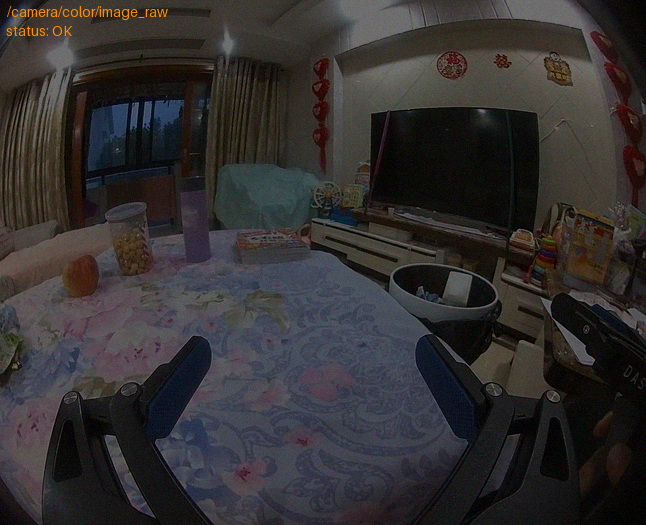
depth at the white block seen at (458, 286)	0.402 m
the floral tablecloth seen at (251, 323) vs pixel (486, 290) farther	pixel (486, 290)
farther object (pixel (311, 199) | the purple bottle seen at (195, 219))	pixel (311, 199)
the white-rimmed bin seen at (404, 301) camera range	0.351 m
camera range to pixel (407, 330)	0.295 m
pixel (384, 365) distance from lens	0.243 m
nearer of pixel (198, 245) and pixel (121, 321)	pixel (121, 321)
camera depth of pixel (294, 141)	2.728 m
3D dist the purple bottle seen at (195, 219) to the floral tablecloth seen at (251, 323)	0.316 m
